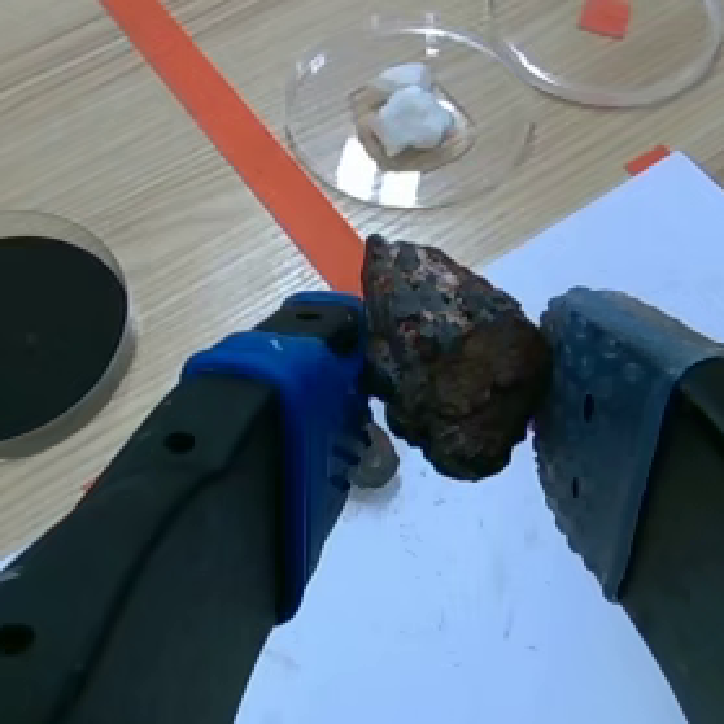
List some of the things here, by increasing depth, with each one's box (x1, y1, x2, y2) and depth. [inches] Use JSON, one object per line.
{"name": "white chunk", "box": [374, 86, 454, 158], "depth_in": 14.3}
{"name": "white chunk", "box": [371, 62, 431, 96], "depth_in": 14.7}
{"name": "petri dish", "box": [288, 16, 532, 208], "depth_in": 15.1}

